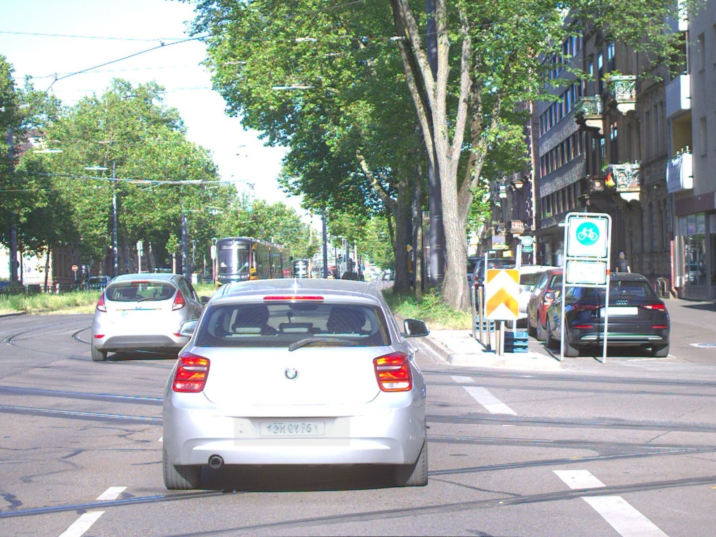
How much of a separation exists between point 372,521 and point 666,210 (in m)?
53.5

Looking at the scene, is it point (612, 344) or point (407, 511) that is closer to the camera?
point (407, 511)

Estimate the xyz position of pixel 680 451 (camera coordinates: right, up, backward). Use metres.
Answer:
(2.60, -1.47, -12.34)

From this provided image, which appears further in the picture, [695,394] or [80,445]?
[695,394]

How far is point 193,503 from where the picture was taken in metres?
9.89

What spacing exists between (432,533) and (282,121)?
6359cm

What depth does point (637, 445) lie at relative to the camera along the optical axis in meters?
12.7

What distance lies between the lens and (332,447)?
30.5 ft

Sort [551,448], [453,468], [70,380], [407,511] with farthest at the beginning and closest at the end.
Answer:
[70,380] → [551,448] → [453,468] → [407,511]

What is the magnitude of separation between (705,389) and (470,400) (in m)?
3.10

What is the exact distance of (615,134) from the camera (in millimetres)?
76700

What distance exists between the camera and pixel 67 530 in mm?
8947

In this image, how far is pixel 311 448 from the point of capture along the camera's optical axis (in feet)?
30.5

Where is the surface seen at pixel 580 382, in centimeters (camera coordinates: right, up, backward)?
(282, -143, -1941)

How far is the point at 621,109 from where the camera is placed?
2882 inches

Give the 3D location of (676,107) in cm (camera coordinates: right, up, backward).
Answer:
(1242, 623, -5947)

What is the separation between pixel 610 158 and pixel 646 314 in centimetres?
5387

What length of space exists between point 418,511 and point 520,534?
1066 mm

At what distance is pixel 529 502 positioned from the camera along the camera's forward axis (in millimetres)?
9787

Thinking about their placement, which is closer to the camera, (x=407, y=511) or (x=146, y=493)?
(x=407, y=511)

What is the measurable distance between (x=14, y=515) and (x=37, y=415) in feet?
21.2

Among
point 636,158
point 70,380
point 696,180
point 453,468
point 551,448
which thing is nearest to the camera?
point 453,468

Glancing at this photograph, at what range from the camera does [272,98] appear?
70926 millimetres
